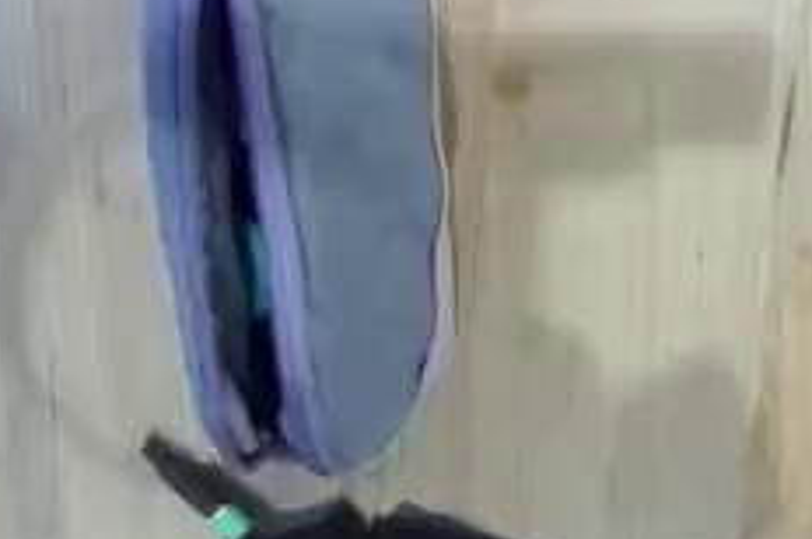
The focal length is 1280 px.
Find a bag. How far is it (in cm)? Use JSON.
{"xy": [292, 12], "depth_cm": 29.1}
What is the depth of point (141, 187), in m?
0.397
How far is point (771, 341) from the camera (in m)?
0.412
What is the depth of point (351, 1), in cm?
30.3
